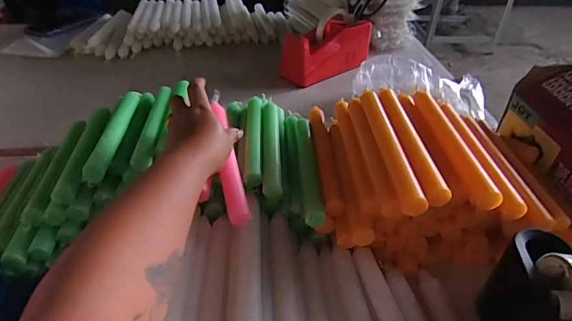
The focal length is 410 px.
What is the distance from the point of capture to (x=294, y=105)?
2.575 feet

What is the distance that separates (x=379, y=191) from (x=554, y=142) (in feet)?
0.921

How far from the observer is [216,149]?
42.0cm

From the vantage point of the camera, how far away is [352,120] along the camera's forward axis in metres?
0.528

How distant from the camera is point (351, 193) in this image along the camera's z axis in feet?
1.510

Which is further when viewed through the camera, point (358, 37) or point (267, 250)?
point (358, 37)

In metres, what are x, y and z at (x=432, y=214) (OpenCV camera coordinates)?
(0.167, 0.061, 0.464)

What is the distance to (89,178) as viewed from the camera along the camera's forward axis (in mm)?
456

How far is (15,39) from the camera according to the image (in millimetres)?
950

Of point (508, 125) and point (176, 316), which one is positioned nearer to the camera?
point (176, 316)

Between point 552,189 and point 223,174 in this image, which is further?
point 552,189

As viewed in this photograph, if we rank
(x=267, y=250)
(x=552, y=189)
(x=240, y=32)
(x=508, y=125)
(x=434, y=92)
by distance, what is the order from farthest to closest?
(x=240, y=32), (x=434, y=92), (x=508, y=125), (x=552, y=189), (x=267, y=250)

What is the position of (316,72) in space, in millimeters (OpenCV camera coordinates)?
(63, -181, 842)

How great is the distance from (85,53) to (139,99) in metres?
0.427

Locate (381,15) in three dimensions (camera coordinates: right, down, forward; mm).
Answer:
(220, -338, 948)

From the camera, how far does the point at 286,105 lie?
0.788 metres

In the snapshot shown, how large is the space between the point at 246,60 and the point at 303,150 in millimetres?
489

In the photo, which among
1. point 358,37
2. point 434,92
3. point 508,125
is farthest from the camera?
point 358,37

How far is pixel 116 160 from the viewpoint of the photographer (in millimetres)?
510

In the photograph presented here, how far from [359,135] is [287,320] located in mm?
233

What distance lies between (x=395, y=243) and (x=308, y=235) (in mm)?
102

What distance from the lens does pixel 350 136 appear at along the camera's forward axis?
0.517m

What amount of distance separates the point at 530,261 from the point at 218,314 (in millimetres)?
286
